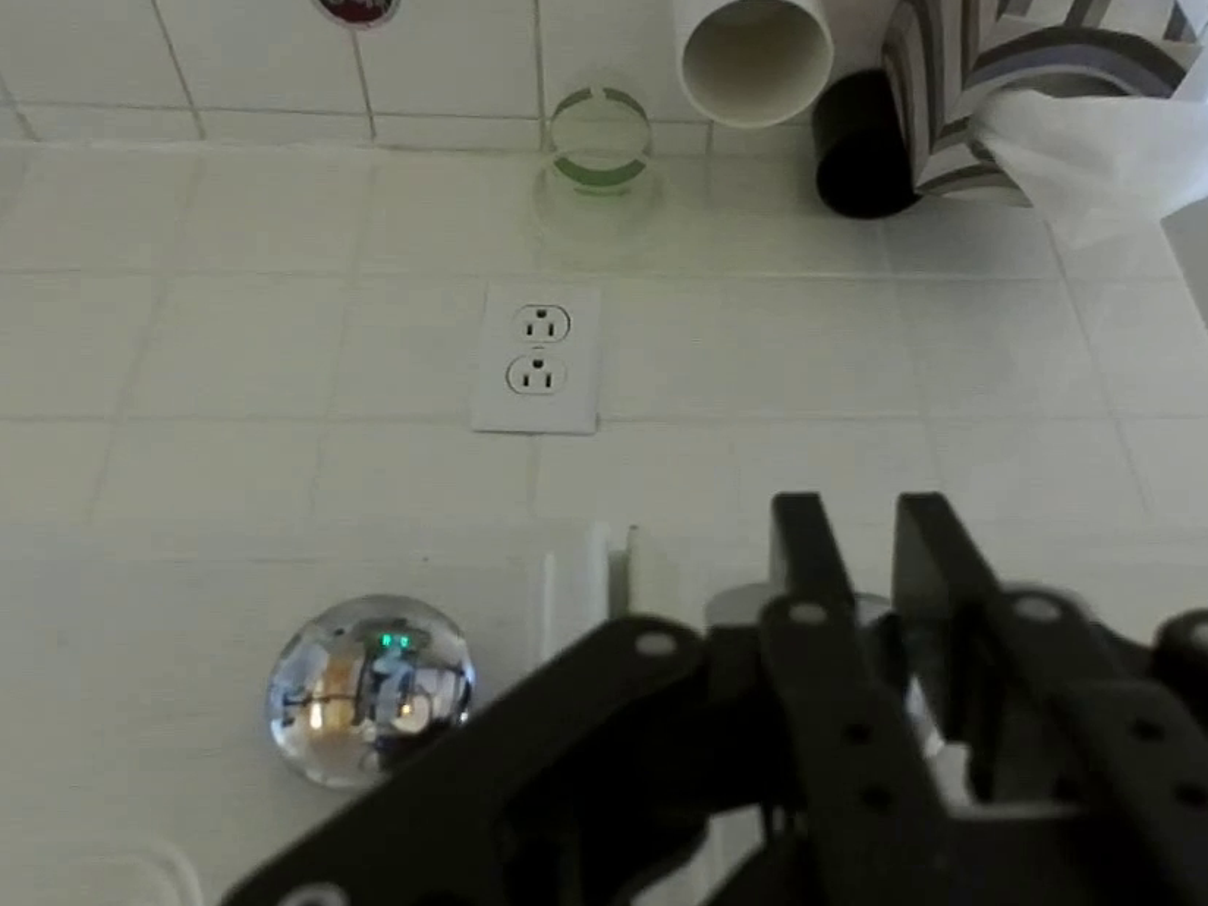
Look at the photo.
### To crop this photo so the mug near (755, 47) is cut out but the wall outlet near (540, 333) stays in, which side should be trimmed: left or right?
right

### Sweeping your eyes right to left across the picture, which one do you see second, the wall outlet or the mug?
the wall outlet

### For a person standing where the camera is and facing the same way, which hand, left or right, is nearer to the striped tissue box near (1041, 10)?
right

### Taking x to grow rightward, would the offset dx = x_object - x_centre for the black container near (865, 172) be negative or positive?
positive

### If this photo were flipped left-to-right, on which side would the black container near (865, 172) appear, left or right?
left

